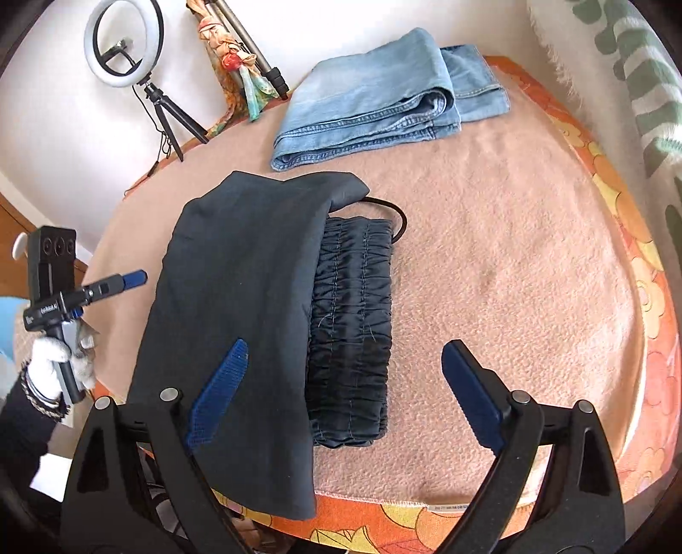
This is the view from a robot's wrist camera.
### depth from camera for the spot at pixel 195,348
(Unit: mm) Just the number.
179

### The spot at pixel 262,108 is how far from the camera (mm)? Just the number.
412

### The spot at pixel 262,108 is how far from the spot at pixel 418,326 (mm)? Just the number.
466

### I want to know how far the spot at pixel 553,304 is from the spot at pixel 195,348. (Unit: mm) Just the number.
264

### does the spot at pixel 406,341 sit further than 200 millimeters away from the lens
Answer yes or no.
No

